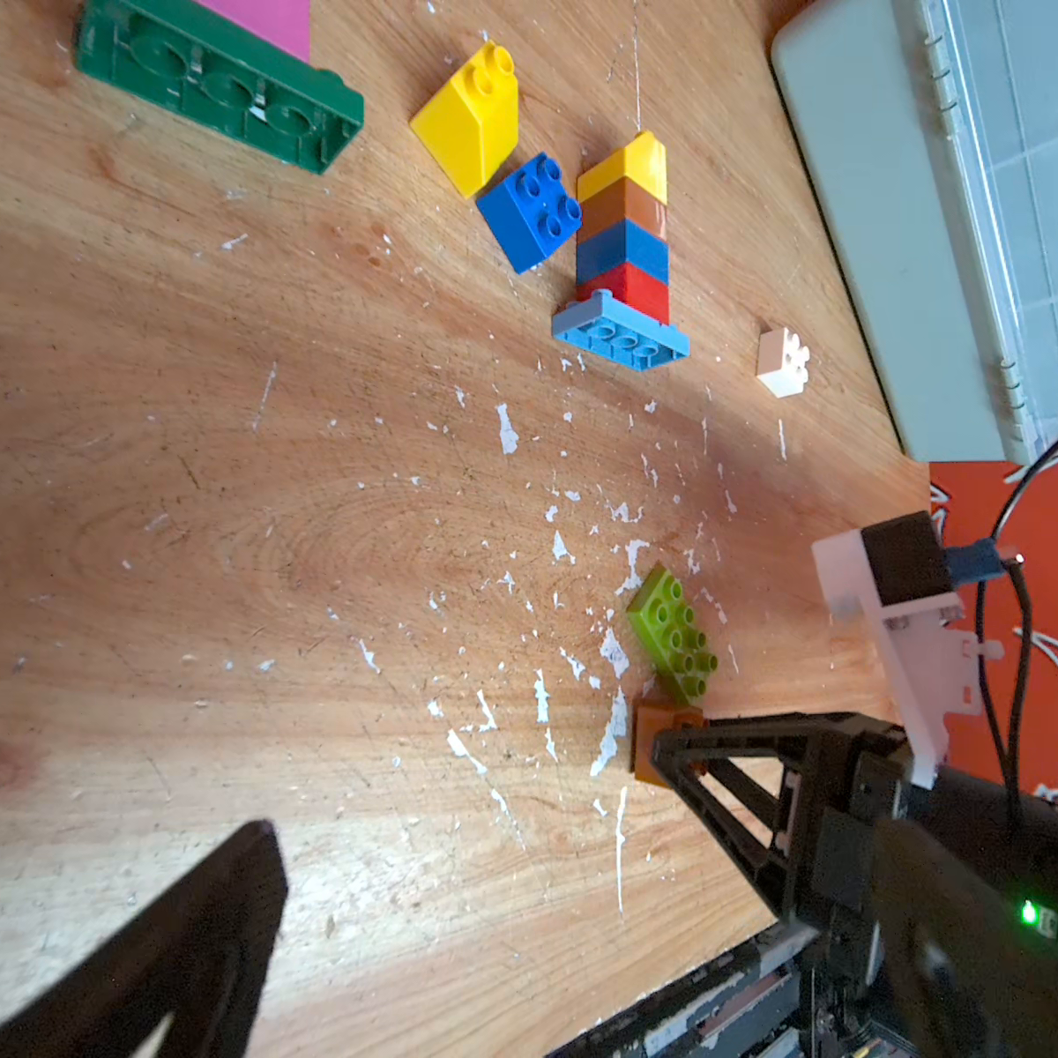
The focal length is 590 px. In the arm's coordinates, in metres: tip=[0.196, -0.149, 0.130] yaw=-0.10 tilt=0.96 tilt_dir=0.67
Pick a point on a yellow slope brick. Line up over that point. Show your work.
Yellow slope brick: at (465, 122)
Spot straight below the gripper: (289, 734)
Error right in the image ≈ 0.041 m
Error up in the image ≈ 0.196 m
Image right, in the arm's axes = (cos(yaw), sin(yaw)) = (cos(-0.10), sin(-0.10)) = (0.995, -0.100)
Image up, in the arm's axes = (-sin(yaw), cos(yaw)) = (0.100, 0.995)
Move = error right × image right + error up × image up = 0.041 × (0.995, -0.100) + 0.196 × (0.100, 0.995) = (0.060, 0.191) m
Goal = tip + move = (0.196, -0.149) + (0.060, 0.191) = (0.256, 0.042) m
Distance to move = √(0.060² + 0.191²) = 0.200 m
Lined up before the move (within 0.02 m)? 0.200 ≥ 0.02, so no
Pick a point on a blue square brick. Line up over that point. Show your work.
Blue square brick: at (623, 244)
Spot straight below the gripper: (289, 734)
Error right in the image ≈ 0.120 m
Error up in the image ≈ 0.183 m
Image right, in the arm's axes = (cos(yaw), sin(yaw)) = (cos(-0.10), sin(-0.10)) = (0.995, -0.100)
Image up, in the arm's axes = (-sin(yaw), cos(yaw)) = (0.100, 0.995)
Move = error right × image right + error up × image up = 0.120 × (0.995, -0.100) + 0.183 × (0.100, 0.995) = (0.138, 0.170) m
Goal = tip + move = (0.196, -0.149) + (0.138, 0.170) = (0.334, 0.021) m
Distance to move = √(0.138² + 0.170²) = 0.219 m
Lined up before the move (within 0.02 m)? 0.219 ≥ 0.02, so no
